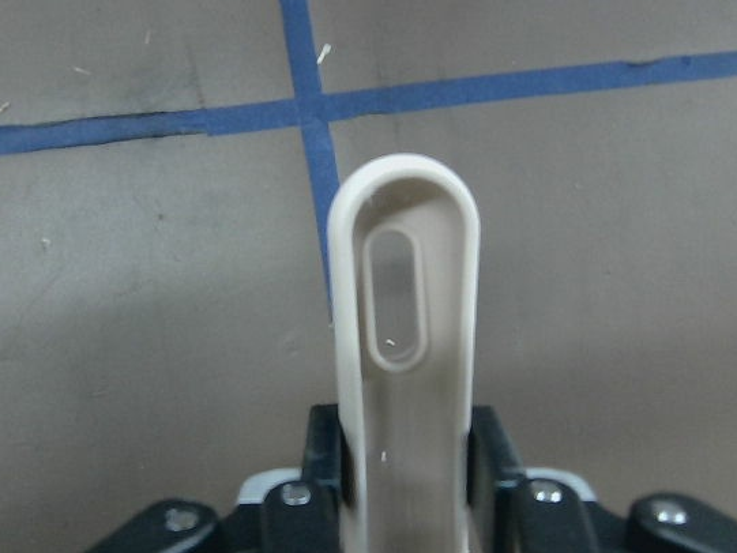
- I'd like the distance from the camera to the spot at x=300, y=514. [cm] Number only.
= 10.3
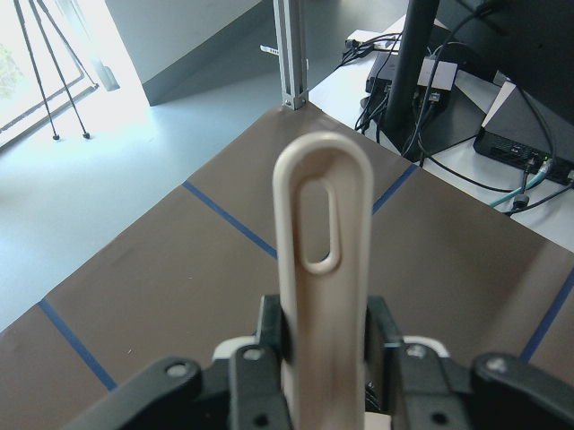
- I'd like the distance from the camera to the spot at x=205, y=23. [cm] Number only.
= 197.9
